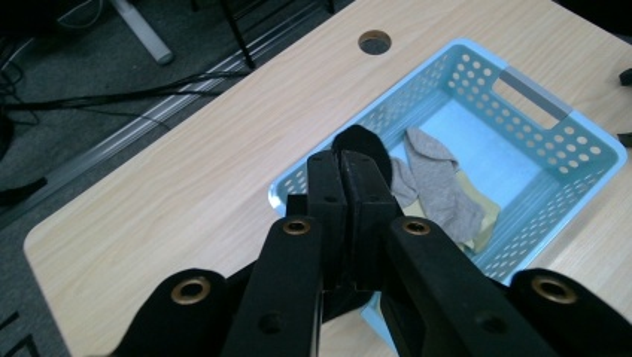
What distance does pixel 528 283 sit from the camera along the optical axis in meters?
0.061

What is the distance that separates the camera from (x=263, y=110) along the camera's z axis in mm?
458

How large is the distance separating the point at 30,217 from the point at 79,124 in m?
0.381

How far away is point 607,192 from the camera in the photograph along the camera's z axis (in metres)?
0.383

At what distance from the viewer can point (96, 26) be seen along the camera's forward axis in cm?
143.8

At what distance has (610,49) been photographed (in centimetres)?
45.7

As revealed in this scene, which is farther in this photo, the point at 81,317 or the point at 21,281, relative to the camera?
the point at 21,281

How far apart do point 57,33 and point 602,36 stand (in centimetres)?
190.0

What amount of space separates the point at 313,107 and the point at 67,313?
39.3 centimetres

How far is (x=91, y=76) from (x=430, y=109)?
1451 millimetres

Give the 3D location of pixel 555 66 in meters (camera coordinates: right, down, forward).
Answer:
(0.338, -0.160, 0.453)

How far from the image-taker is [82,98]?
4.247 ft

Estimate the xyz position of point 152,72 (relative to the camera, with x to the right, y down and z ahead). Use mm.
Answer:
(-669, -438, 1317)

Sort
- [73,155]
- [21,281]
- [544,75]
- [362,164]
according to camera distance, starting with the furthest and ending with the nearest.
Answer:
1. [73,155]
2. [21,281]
3. [544,75]
4. [362,164]

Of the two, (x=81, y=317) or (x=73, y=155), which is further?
(x=73, y=155)

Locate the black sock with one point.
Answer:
(362, 146)

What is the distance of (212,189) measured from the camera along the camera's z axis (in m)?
0.419

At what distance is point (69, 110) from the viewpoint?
1278 millimetres
